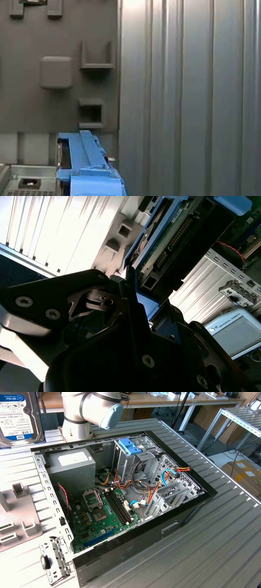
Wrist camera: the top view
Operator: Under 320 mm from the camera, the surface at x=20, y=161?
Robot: No
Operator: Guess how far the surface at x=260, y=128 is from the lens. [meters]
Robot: 0.520 m
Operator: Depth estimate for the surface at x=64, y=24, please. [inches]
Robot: 18.2 in
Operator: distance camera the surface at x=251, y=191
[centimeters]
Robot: 52.0 cm
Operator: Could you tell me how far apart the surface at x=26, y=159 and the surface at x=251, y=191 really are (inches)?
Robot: 11.4 in
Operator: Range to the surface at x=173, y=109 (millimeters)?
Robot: 498 mm
